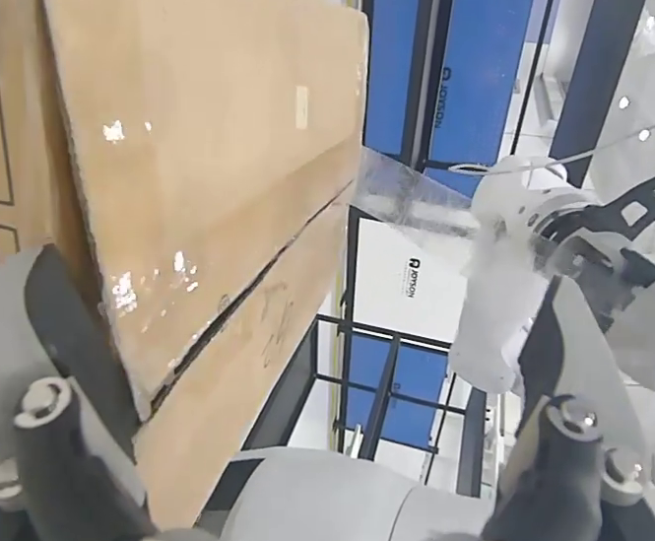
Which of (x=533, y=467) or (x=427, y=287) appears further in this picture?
(x=427, y=287)

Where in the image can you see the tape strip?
(407,194)

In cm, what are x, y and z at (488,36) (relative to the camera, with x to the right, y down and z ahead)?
(92.6, -134.4, 267.5)

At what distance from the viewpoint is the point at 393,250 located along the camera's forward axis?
12.042ft

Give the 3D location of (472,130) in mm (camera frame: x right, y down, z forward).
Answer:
(920, -888, 2985)

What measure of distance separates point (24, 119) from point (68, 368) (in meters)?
0.05

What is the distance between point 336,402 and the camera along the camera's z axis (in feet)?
12.68

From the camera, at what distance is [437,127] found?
119.27 inches

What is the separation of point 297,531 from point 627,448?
51.7 centimetres

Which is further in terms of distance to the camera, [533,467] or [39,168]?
[39,168]

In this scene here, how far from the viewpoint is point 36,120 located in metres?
0.09

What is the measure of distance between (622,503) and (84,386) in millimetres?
96

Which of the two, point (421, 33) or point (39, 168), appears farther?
point (421, 33)

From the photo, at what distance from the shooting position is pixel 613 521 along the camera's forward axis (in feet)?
0.25

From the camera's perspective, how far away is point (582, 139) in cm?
91.6

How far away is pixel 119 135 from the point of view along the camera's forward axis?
0.11 m

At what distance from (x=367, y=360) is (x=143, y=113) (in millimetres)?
3725

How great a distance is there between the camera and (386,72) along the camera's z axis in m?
2.85
